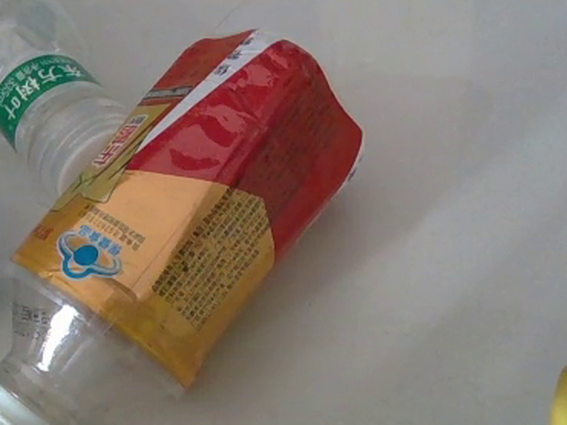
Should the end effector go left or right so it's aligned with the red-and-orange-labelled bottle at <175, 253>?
left

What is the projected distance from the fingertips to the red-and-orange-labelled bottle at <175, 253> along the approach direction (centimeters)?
5.0 cm

